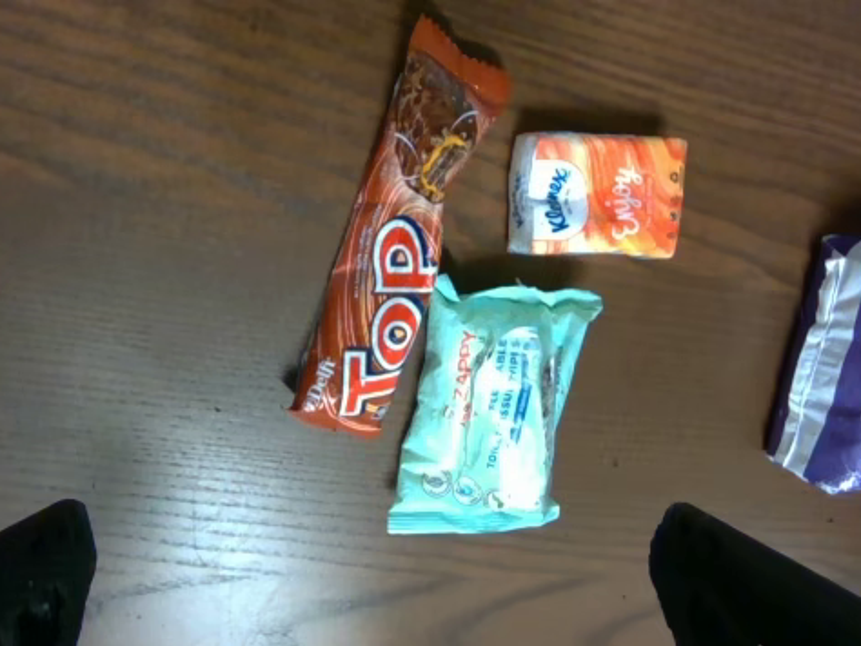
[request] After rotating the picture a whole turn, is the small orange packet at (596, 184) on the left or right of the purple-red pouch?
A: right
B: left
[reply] B: left
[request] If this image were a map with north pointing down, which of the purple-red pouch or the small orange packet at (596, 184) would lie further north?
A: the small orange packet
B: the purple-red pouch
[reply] B: the purple-red pouch
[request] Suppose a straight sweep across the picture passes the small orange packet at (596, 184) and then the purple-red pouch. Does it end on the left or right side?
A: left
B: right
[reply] B: right
